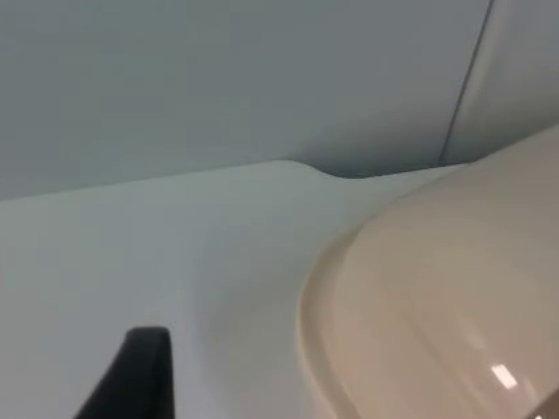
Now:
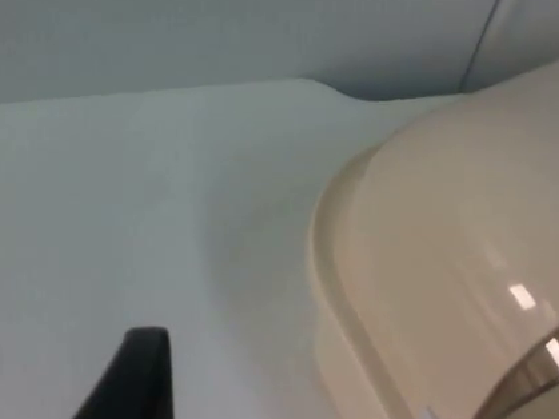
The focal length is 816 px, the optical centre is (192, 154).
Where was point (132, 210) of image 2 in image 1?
[125, 302]
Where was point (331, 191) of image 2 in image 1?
[316, 275]
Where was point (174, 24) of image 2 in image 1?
[155, 117]
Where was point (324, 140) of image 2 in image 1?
[310, 220]
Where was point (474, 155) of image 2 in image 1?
[447, 237]
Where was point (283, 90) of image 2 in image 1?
[266, 172]
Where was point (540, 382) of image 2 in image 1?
out of view
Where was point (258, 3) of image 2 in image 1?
[235, 92]
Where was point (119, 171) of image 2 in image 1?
[110, 263]
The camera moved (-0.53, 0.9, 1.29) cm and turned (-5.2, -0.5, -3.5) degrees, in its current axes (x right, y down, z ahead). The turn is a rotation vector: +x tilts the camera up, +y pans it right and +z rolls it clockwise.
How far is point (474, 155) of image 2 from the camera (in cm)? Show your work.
Match in image 1: (447, 237)
Lens distortion: small
Without the rotation = (447, 237) rotated by (5.2, 0.5, 3.5) degrees = (450, 178)
Shift in x = 450 - 474 = -24 px
Pixels from centre = 450 - 192 = 258 px
Depth = (focal length * move right - pixels from centre * move ahead) / shift = (816 * (-0.53) - 258 * 1.29) / (-24) = (-432.48 - 332.82) / (-24) = -765.3 / (-24) = 31.9 cm
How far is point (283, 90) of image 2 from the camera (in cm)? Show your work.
Match in image 1: (266, 172)
Lens distortion: small
Without the rotation = (266, 172) rotated by (5.2, 0.5, 3.5) degrees = (274, 103)
Shift in y = 103 - 90 = 13 px
Pixels from centre = 103 - 154 = -51 px
Depth = (focal length * move down - pixels from centre * move ahead) / shift = (816 * 0.9 - (-51) * 1.29) / 13 = (734.4 - (-65.79)) / 13 = 800.19 / 13 = 61.6 cm
